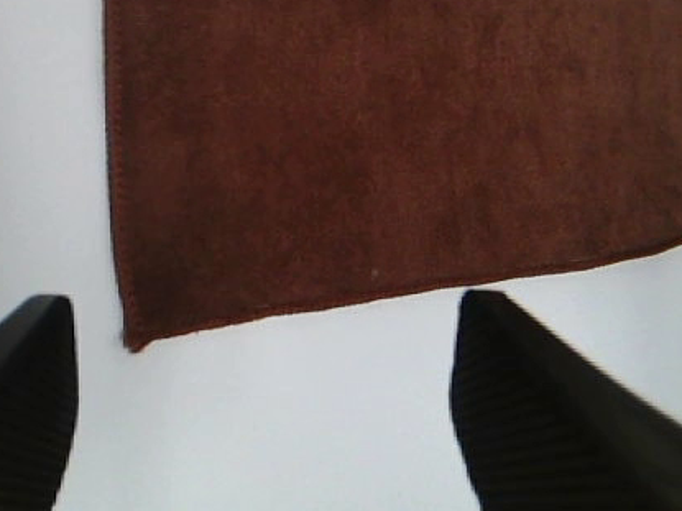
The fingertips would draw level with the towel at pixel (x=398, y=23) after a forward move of 7.6 in.
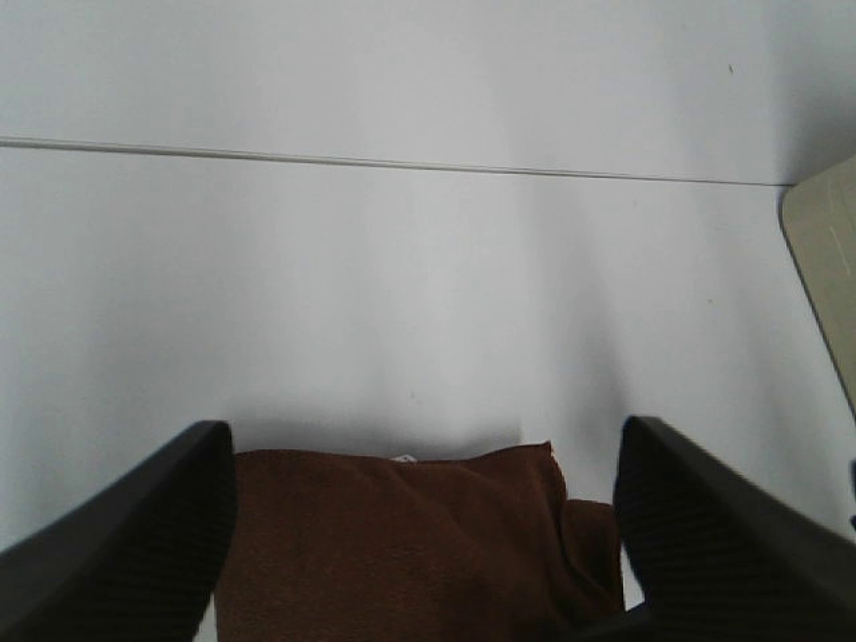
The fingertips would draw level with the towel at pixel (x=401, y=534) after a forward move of 4.5 in.
